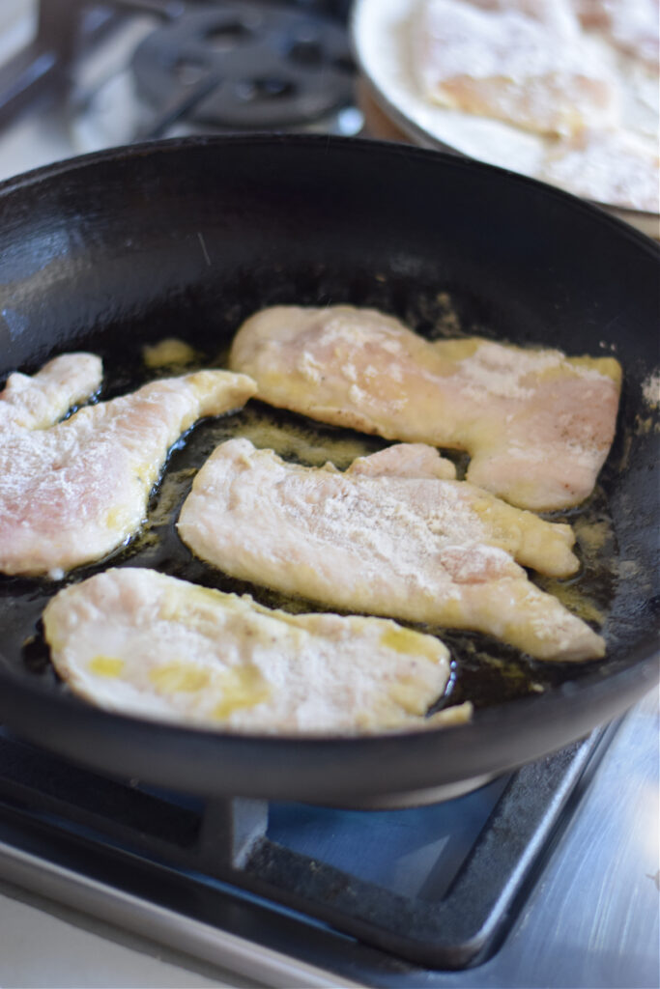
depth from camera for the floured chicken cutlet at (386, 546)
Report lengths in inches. 16.5 in.
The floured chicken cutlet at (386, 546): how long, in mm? 130 mm.
